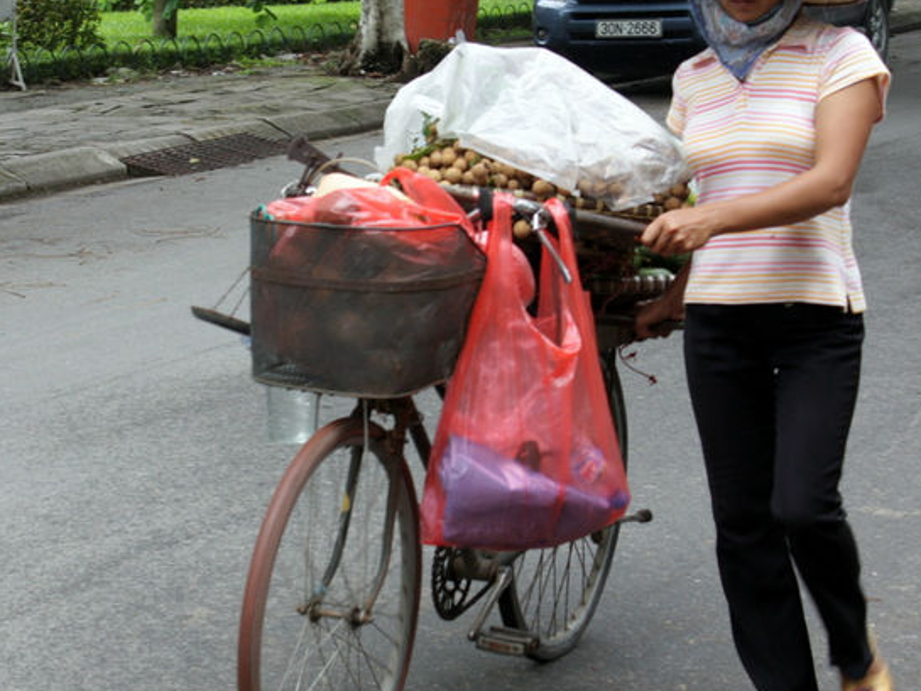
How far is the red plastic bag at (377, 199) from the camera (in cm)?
320.5
